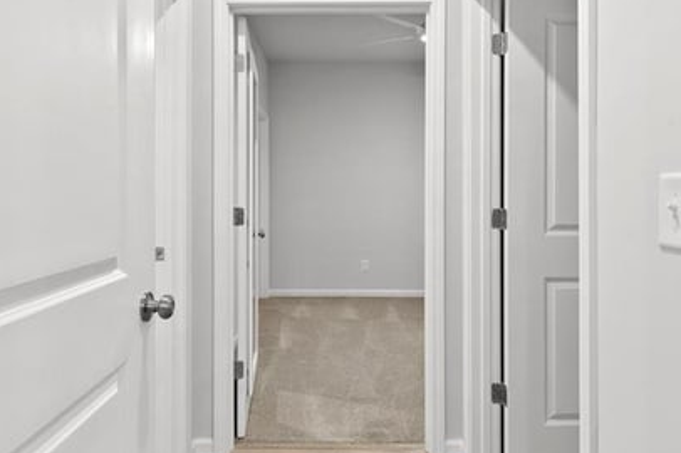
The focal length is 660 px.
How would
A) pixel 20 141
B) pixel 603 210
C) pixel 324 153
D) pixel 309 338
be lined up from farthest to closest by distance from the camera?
pixel 324 153 → pixel 309 338 → pixel 603 210 → pixel 20 141

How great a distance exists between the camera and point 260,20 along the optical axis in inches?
207

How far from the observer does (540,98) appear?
254 cm

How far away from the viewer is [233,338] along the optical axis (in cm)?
283

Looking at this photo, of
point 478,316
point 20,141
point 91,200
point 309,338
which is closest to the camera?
point 20,141

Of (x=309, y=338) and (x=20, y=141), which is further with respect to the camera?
(x=309, y=338)

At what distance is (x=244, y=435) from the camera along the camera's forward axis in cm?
299

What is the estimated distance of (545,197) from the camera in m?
2.56

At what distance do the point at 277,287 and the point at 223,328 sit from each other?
14.3 ft

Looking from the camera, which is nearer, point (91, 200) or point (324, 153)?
point (91, 200)

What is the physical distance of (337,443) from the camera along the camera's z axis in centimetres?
294

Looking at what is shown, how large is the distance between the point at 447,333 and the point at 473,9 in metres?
1.29

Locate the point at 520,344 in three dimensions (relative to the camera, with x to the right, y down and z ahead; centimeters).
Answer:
(69, 45, 256)

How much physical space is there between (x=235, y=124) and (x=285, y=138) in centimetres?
420

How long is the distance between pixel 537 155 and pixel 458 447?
122cm

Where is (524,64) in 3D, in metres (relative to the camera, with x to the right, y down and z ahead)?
(0.71, -0.62, 2.53)

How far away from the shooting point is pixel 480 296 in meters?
2.57

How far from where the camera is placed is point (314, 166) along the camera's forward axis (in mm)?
7013

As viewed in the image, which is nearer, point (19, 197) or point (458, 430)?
point (19, 197)

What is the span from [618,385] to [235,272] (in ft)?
6.04

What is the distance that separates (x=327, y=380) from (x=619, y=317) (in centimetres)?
280

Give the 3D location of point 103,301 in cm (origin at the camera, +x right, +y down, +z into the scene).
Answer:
(-37, 12, 103)

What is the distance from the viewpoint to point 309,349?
4.70 m
